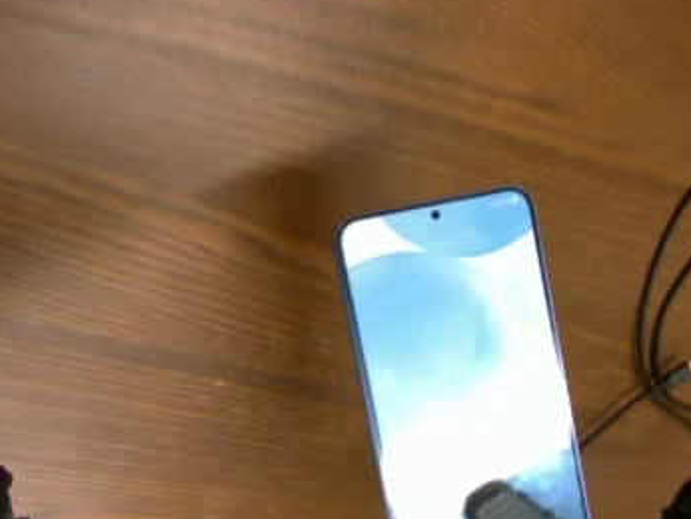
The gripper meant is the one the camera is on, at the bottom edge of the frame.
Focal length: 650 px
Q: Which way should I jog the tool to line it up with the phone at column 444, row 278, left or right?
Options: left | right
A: right
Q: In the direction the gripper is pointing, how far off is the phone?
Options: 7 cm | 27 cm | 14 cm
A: 14 cm
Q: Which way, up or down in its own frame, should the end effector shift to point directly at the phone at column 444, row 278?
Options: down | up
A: down
